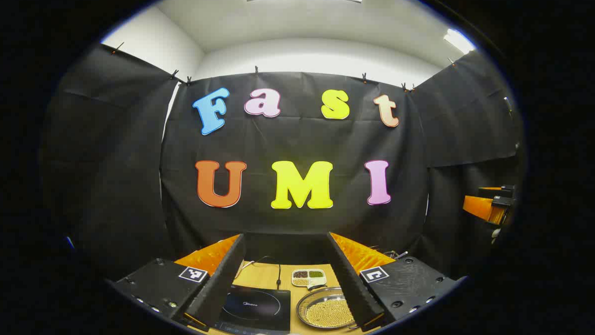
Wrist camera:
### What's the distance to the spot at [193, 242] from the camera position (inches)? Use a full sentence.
Seen from the camera, the spot at [193, 242] lies at a depth of 28.1 in.

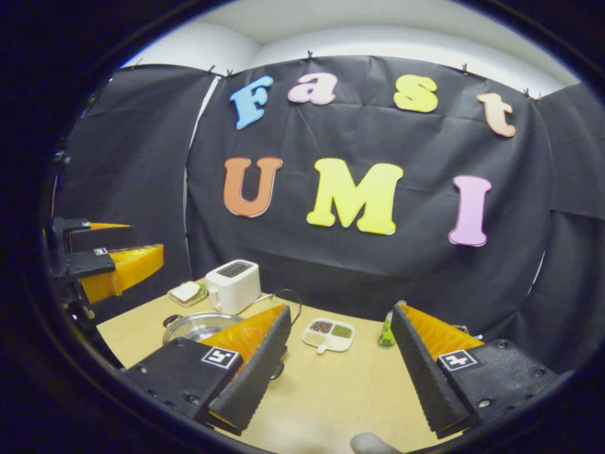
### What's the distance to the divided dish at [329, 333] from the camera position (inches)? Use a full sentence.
Seen from the camera, the divided dish at [329, 333] lies at a depth of 22.8 in.

